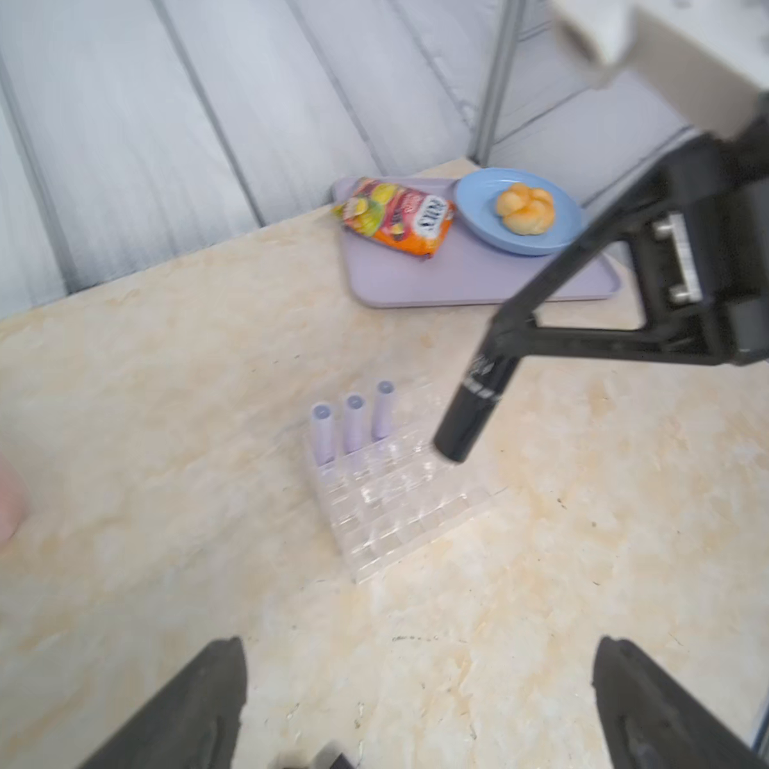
Q1. Looking at the image, is the black lipstick @ 472,412 situated on the gripper's left or right?
A) right
B) left
A1. A) right

Q2. Would moving the gripper 20 cm in its pointing direction leave it still before the black lipstick @ 472,412?
A) Yes
B) No
A2. B) No

Q3. How far is the black lipstick @ 472,412 displaced vertically from the end effector's aim, in the end effector frame?
A3. up 0.3 cm

